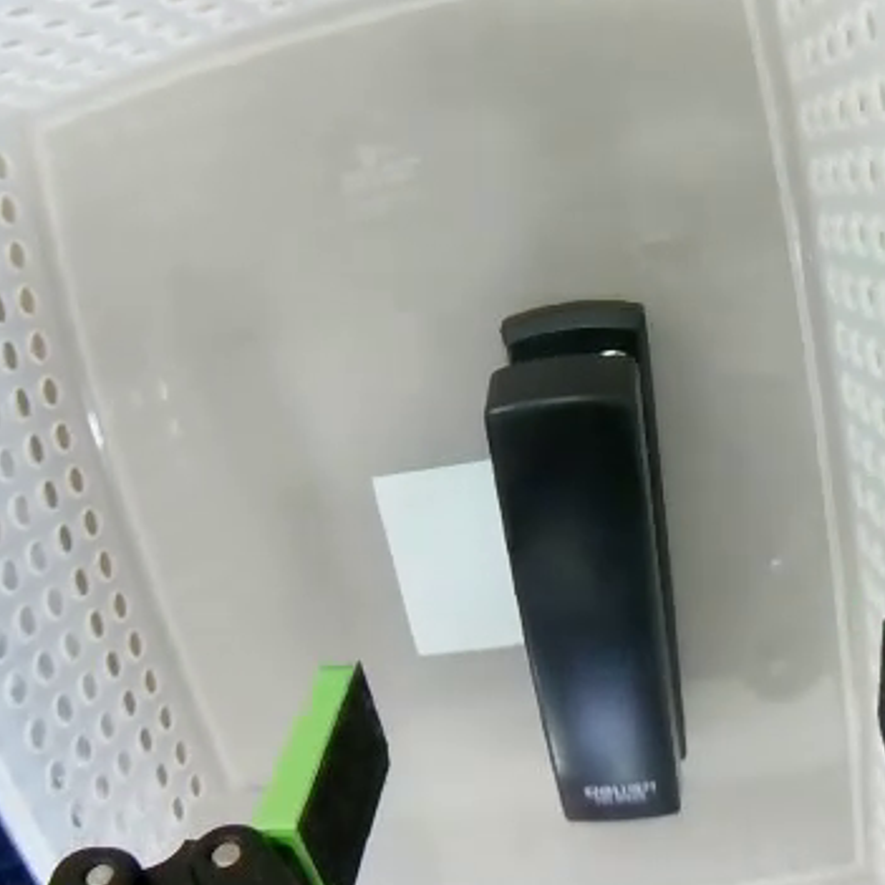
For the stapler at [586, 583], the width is 3.1 centimetres.
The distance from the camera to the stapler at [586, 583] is 17.9 centimetres.
